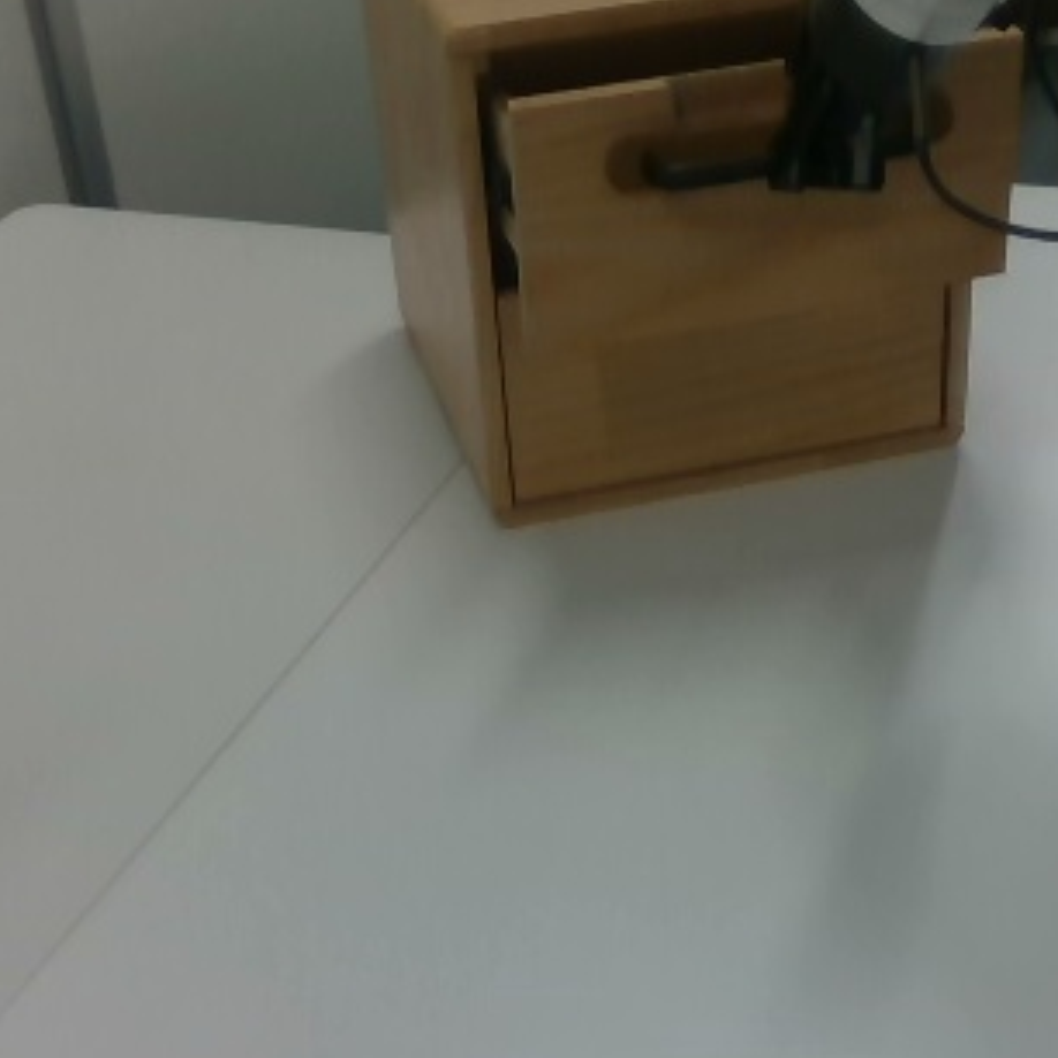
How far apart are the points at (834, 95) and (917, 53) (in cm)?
6.6
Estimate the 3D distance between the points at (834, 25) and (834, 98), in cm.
5.9
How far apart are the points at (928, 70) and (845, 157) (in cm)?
6.7
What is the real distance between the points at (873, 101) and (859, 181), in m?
0.042
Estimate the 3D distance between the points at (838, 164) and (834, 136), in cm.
4.5
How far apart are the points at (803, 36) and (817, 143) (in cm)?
5.7
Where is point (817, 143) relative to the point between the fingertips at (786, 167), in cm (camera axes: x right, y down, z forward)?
1.2, 0.0, -4.9
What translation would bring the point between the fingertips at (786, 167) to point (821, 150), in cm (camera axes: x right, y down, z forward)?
1.4, 0.5, -5.2
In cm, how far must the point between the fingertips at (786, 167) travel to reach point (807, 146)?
6.0
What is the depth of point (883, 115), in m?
1.086
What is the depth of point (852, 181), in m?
1.098
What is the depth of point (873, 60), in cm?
104.5
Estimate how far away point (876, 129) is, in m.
1.094
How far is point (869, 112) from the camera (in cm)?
108.2
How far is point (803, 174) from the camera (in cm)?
114.1
